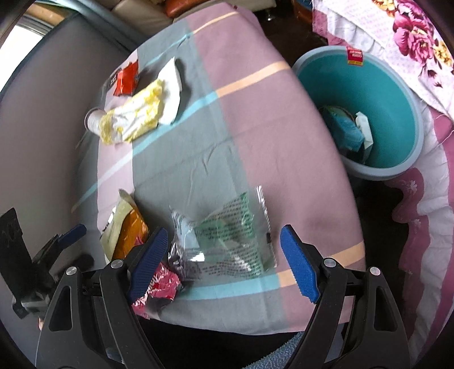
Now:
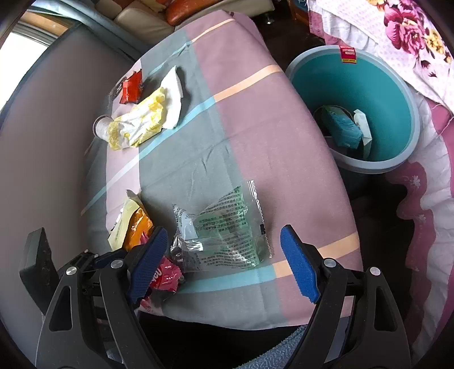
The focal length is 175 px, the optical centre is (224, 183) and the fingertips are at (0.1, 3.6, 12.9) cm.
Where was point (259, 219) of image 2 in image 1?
[265, 227]
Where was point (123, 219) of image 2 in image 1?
[116, 221]
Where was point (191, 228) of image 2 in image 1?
[191, 237]
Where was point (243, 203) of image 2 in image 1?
[249, 211]
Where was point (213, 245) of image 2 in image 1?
[216, 255]
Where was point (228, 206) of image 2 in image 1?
[234, 214]
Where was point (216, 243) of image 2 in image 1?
[219, 253]
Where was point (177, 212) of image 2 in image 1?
[176, 217]
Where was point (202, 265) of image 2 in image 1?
[203, 275]
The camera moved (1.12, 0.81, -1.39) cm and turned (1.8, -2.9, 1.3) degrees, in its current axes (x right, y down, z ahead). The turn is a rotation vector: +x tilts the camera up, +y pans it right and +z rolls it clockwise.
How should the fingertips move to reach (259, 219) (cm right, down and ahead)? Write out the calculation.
Same point in image 1: (265, 227)
Lens distortion: small
With the camera's turn undone = (265, 227) rotated by (-1.8, 2.9, -1.3) degrees = (276, 232)
Disparity in x = 276 - 259 = 17 px
Pixels from centre = 276 - 224 = 52 px
Depth = (focal length * move right - pixels from centre * move ahead) / disparity = (175 * 1.12 - 52 * (-1.39)) / 17 = (196 - (-72.28)) / 17 = 268.28 / 17 = 15.8 cm
Right of the camera = (x - centre x) * depth / focal length = (259 - 224) * 15.8 / 175 = 3.2 cm
Down from the camera = (y - centre y) * depth / focal length = (219 - 183) * 15.8 / 175 = 3.3 cm
Offset = (right, down, depth) - fingertips = (3.2, 3.3, 15.8) - (0.1, 3.6, 12.9) = (3.1, -0.3, 2.9) cm
Would closing now pinch that exact spot? no
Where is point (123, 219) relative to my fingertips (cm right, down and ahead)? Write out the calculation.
Same point in image 1: (116, 221)
Lens distortion: too large to triangulate
Estimated depth ~ 21.8 cm
Right of the camera ~ -14.5 cm
Down from the camera ~ 5.2 cm
Offset = (right, down, depth) - fingertips = (-14.5, 5.2, 21.8) - (0.1, 3.6, 12.9) = (-14.6, 1.6, 8.9) cm
Would closing now pinch that exact spot? no
